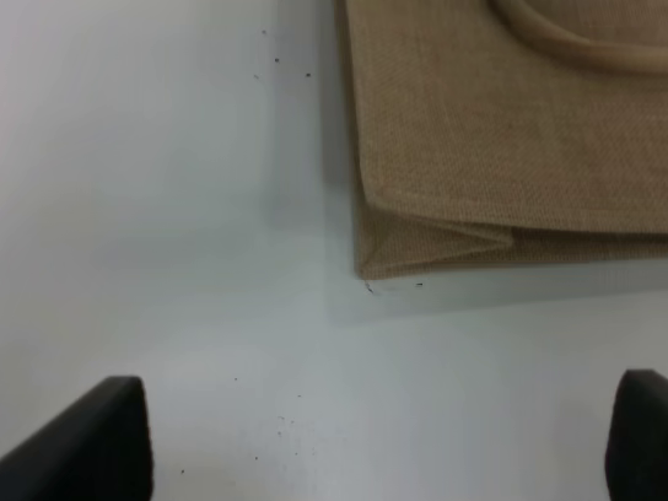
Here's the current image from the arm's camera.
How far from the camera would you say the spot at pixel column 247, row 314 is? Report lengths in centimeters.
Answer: 37.9 centimeters
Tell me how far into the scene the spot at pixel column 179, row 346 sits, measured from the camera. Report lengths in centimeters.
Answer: 36.9 centimeters
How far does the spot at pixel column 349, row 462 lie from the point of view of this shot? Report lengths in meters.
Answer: 0.342 meters
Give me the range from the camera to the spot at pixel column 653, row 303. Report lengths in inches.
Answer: 15.2 inches
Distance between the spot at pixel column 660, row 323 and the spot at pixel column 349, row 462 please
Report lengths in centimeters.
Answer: 17.4 centimeters
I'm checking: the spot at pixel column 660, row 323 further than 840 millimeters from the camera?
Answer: Nope
